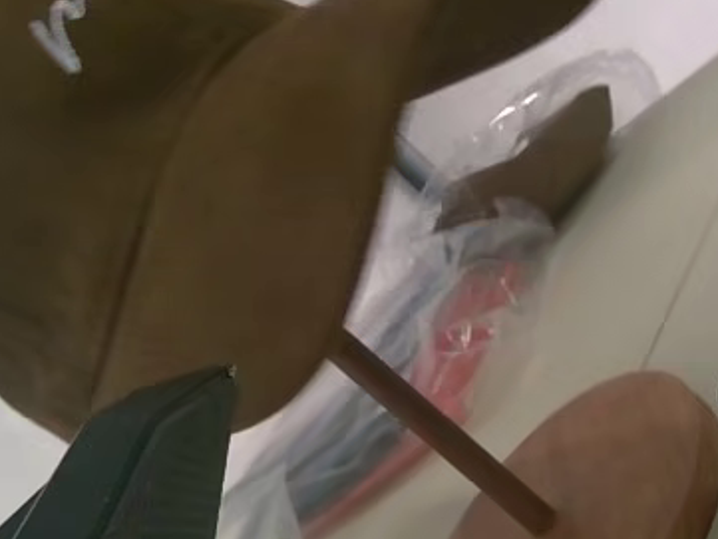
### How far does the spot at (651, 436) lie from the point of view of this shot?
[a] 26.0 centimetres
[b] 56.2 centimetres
a

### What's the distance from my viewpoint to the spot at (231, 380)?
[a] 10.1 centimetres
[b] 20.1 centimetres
a

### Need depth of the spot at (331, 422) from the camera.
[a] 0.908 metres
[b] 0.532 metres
b

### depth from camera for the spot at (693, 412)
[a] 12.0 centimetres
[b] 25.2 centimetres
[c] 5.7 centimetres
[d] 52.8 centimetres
b

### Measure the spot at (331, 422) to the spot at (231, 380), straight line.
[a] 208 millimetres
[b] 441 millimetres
b

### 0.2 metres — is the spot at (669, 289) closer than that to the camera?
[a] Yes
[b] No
b

